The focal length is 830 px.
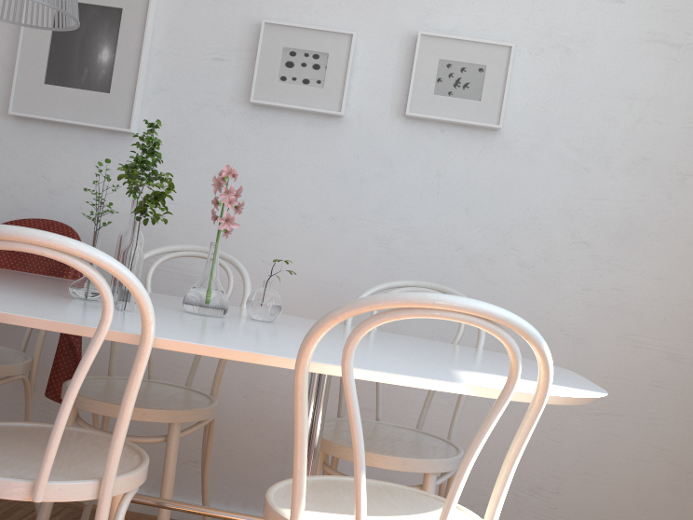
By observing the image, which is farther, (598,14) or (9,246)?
(598,14)

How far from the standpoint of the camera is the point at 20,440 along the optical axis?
1.56 m

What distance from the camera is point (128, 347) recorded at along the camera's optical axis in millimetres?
2783

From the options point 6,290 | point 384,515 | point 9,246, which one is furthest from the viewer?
point 6,290

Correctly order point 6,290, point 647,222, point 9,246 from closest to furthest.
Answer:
1. point 9,246
2. point 6,290
3. point 647,222

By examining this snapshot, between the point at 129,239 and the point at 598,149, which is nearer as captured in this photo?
the point at 129,239

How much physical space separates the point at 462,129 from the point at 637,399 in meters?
1.04

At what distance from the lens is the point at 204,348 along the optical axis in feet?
4.44

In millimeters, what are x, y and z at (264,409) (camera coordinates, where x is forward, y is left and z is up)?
(2749, 272, -499)

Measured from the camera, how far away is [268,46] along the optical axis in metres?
2.72

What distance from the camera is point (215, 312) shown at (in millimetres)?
1845

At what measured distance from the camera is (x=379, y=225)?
2.73 m

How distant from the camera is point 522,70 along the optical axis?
2704 mm

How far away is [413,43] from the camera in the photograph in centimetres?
273

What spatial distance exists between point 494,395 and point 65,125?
198cm

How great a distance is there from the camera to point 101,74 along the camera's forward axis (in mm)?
2751

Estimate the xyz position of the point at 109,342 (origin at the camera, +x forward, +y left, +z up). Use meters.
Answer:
(2.79, 0.80, -0.28)

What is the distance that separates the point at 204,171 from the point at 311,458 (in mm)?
1304

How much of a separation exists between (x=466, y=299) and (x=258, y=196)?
5.55 ft

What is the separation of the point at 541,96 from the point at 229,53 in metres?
1.04

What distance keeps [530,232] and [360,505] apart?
1.63 metres

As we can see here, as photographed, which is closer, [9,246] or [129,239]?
[9,246]

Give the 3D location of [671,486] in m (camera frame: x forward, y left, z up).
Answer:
(2.66, -1.04, -0.73)
